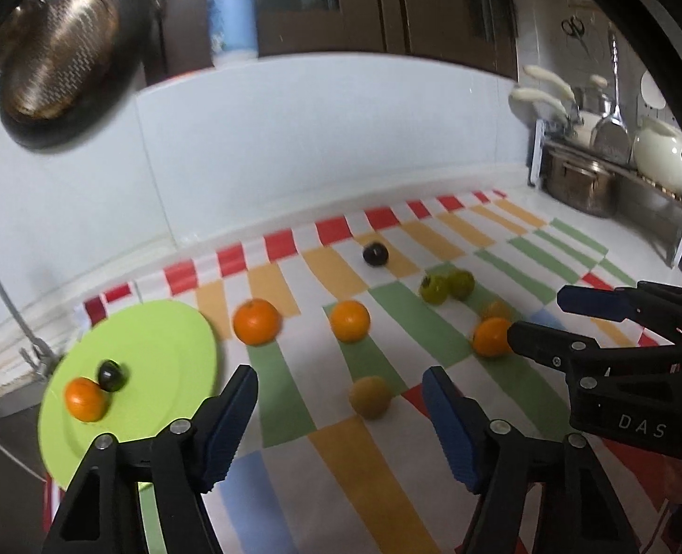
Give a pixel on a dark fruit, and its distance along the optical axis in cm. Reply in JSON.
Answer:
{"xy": [110, 375], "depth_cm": 17.9}

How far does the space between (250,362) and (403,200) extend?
327 mm

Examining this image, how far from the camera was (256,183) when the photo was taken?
34.0 centimetres

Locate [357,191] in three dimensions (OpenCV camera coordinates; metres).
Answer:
(0.024, -0.122, 0.398)

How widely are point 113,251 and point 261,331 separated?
0.821 feet

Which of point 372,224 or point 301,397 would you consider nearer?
point 301,397

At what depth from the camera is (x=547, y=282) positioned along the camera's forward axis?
0.268 meters

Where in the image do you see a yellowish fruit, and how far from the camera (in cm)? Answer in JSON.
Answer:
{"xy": [369, 397], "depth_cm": 16.5}

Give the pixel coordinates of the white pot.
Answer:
(662, 152)

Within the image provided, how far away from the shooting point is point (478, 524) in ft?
0.123

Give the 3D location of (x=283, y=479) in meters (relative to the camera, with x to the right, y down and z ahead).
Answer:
(-0.035, 0.121, 0.139)

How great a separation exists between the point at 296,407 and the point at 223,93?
33.0cm

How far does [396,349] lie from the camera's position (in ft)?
0.721

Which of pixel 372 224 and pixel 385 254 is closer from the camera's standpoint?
pixel 385 254

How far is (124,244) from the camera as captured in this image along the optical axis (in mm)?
291

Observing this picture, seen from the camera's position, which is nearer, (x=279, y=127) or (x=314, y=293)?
(x=314, y=293)

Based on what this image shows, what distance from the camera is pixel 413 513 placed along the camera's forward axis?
4.53 inches

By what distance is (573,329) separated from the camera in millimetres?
207

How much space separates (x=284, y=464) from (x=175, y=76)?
44.3cm

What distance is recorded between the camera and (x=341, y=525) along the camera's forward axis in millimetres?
113
